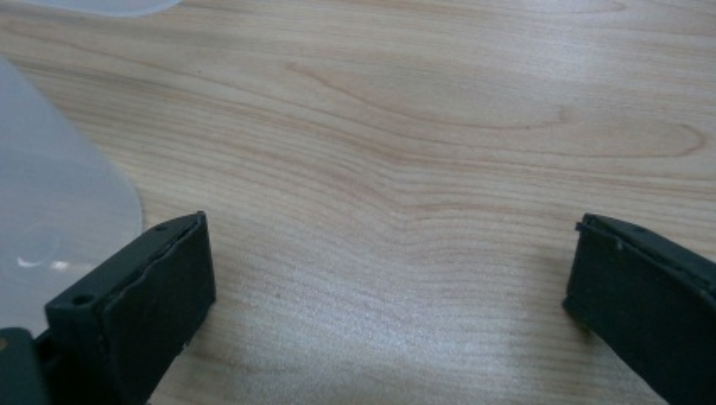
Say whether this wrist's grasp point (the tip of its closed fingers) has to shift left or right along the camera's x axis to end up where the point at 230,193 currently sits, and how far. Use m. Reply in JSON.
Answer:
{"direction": "left", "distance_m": 0.047}

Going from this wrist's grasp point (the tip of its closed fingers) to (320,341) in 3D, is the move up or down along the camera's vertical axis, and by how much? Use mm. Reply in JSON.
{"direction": "down", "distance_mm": 26}

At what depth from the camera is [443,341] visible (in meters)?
0.089

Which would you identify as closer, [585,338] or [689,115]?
[585,338]

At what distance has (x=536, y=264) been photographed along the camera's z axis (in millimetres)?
98

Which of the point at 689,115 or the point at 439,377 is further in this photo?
the point at 689,115

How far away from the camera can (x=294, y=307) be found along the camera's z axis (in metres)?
0.093

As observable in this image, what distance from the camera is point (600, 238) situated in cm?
7.5

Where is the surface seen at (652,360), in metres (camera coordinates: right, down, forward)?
(0.054, 0.029, 0.067)

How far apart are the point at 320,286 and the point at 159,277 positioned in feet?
0.134

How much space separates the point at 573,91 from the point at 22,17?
21.2 cm

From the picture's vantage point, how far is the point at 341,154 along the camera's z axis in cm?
11.5

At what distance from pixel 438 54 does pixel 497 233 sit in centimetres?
7.2

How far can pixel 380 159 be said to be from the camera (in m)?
0.114

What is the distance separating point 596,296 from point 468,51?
96 mm

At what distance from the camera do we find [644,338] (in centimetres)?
6.8

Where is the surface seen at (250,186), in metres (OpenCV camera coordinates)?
(-0.032, -0.005, 0.110)

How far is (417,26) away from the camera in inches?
5.58

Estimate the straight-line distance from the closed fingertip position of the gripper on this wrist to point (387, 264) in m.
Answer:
0.016

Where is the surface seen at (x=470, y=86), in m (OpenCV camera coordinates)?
(0.040, -0.041, 0.127)

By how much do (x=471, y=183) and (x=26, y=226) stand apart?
126 mm

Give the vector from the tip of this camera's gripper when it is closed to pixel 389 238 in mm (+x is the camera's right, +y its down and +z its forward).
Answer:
(0, 2, -11)

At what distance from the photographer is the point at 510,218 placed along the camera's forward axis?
104 millimetres

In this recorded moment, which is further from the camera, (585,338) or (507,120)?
(507,120)

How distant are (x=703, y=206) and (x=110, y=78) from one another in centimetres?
19.6
